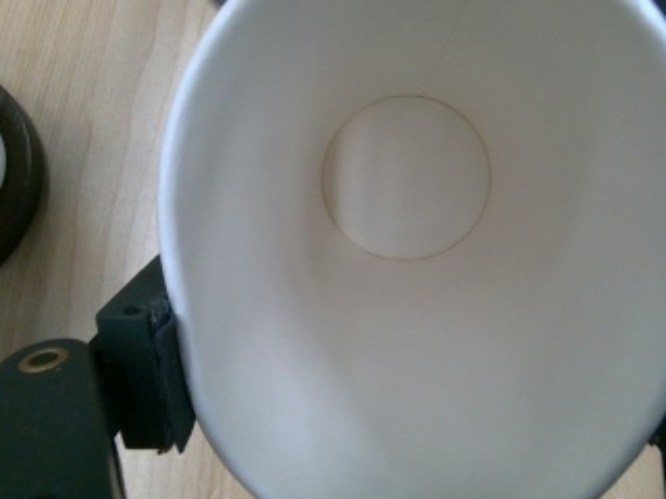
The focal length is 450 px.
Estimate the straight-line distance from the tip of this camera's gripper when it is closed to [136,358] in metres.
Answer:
0.066

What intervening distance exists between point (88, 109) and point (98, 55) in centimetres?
2.6

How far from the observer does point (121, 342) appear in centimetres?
6.1

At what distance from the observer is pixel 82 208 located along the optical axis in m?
0.184

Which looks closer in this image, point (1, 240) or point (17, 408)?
point (17, 408)

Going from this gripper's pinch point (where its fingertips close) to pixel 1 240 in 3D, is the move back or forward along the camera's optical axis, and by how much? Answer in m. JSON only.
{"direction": "forward", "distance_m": 0.057}

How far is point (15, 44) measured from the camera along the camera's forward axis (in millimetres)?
197

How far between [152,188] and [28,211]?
4.6 cm

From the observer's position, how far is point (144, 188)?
18.8 cm

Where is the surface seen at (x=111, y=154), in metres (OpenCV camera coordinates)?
(-0.092, -0.039, 0.190)

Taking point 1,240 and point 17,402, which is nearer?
point 17,402

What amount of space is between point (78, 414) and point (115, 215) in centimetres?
15.3

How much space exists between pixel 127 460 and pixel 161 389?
12.9 cm

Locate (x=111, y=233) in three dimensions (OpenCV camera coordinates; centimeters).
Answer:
(-8.8, -0.6, 18.3)

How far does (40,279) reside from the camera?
17.6 centimetres

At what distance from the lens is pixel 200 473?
0.166 m

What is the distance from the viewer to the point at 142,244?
0.600 ft

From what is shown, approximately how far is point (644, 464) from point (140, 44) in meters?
0.283

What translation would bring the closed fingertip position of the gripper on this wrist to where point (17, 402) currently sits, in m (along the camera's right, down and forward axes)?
(-0.049, 0.009, -0.062)

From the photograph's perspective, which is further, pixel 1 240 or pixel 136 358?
pixel 1 240

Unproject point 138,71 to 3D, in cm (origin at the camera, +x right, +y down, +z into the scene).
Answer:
(-8.5, -7.8, 20.0)

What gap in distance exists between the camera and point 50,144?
7.43 inches

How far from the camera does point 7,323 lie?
0.563 ft

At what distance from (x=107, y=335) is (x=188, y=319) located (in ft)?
0.035
